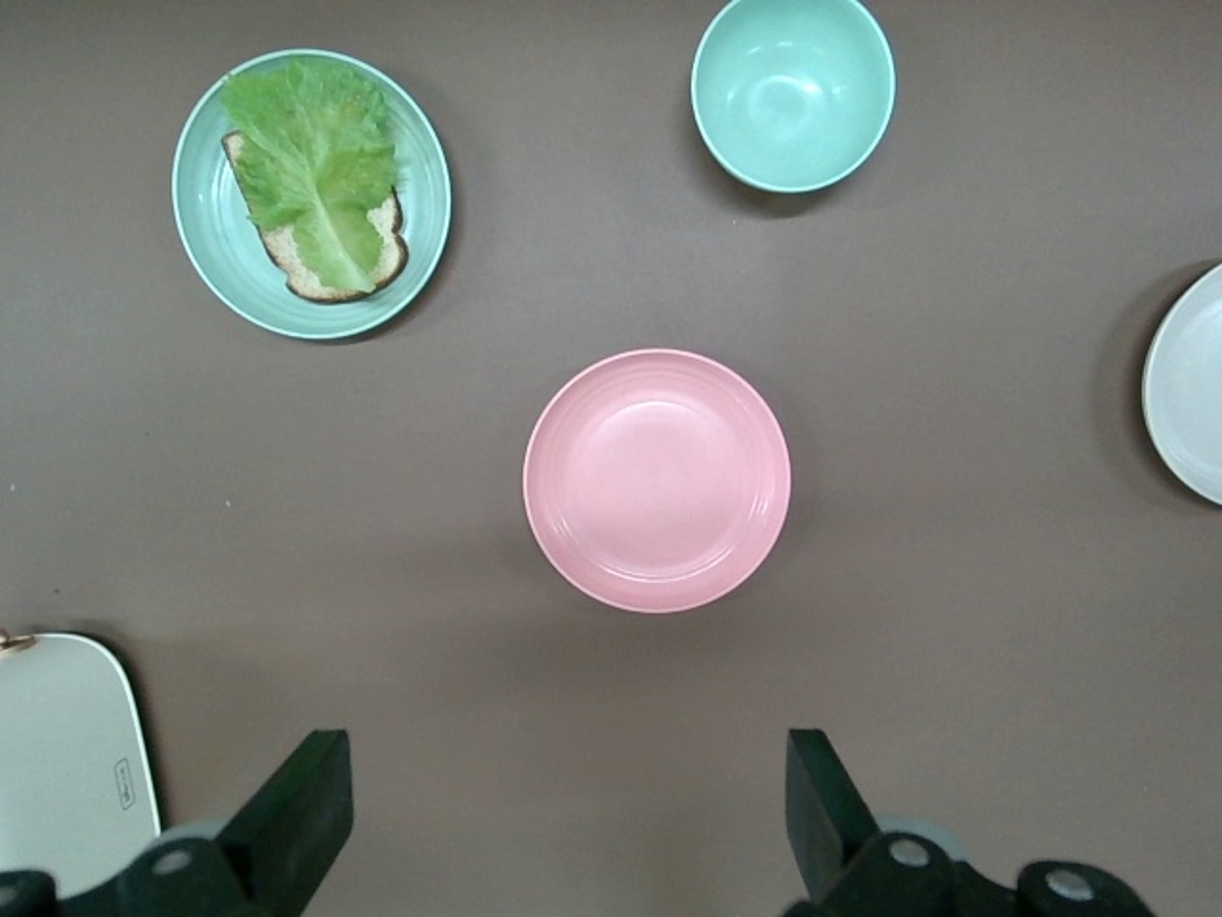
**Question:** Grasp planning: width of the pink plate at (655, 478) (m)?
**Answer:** Approximately 0.197 m.

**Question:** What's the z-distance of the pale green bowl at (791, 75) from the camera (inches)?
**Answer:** The camera is 20.6 in from the pale green bowl at (791, 75).

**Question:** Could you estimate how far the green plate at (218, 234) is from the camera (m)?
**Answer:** I'd estimate 0.536 m.

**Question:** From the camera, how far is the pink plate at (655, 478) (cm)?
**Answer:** 57.1 cm.

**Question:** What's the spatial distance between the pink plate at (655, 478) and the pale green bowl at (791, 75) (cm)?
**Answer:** approx 30.7 cm

